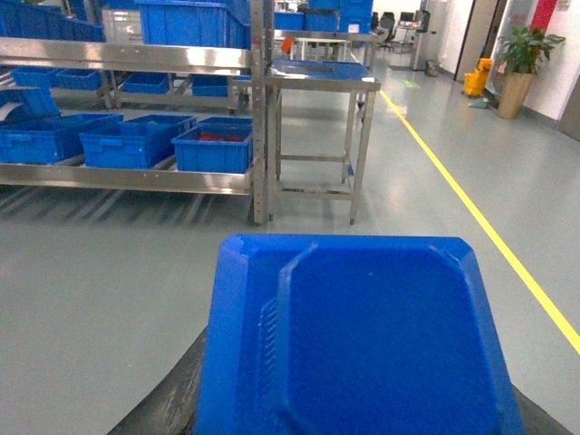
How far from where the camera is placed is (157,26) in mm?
1444

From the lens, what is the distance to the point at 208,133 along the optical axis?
2142 millimetres

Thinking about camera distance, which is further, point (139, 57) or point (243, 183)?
point (243, 183)

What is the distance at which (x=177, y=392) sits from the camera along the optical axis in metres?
0.07

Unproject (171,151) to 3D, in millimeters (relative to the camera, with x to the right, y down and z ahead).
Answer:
(-704, -421, 2054)

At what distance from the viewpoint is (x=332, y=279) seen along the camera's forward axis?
6.3 cm

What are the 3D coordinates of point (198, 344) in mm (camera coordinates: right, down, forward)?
(-19, 22, 69)

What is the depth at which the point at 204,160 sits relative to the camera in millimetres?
1760

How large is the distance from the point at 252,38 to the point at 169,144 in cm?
78.7

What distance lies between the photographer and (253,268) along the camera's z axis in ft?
0.21

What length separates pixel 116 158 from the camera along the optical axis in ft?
5.87

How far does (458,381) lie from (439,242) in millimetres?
25

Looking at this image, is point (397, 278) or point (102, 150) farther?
point (102, 150)

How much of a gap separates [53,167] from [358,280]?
2083 mm

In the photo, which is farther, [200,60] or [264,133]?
[264,133]

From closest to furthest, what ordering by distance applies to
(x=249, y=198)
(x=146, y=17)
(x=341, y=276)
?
(x=341, y=276) → (x=146, y=17) → (x=249, y=198)

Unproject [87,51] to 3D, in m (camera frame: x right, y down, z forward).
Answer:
(-0.837, -0.702, 1.457)

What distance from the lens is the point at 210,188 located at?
1786mm

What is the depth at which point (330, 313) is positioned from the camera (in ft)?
0.21

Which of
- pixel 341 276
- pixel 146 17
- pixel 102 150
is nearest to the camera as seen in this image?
pixel 341 276

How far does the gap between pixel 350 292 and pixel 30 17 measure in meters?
2.19

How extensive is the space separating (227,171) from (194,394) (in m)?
1.77
